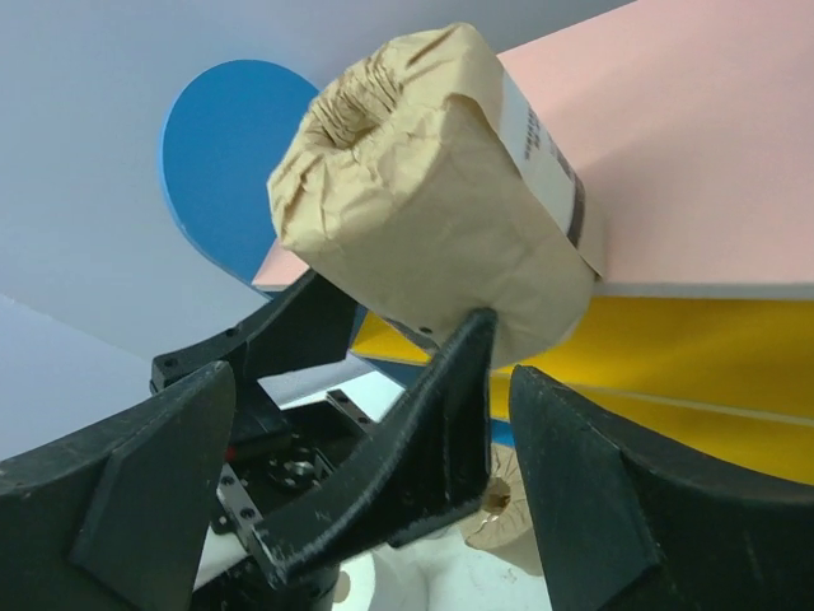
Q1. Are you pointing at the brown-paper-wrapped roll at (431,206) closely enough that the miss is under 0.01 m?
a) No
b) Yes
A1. a)

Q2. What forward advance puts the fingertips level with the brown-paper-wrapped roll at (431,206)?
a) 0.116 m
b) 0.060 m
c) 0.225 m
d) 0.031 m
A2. b)

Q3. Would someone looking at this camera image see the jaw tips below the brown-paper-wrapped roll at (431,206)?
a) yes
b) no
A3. a)

